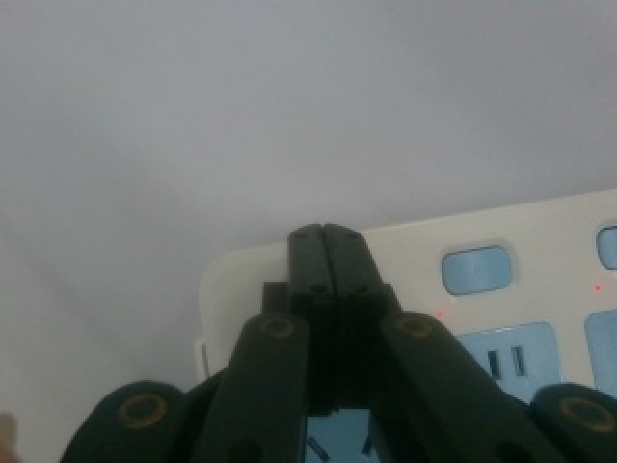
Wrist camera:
Depth reading at the spot at pixel x=610, y=83?
Options: 11 inches | 6 inches
6 inches

Distance of the spot at pixel x=294, y=35 relative to the spot at pixel x=392, y=240?
Options: 5 inches | 3 inches
3 inches

Between the spot at pixel x=39, y=359 and the spot at pixel x=392, y=240, which is at greater depth?
Options: the spot at pixel x=39, y=359 | the spot at pixel x=392, y=240
the spot at pixel x=39, y=359

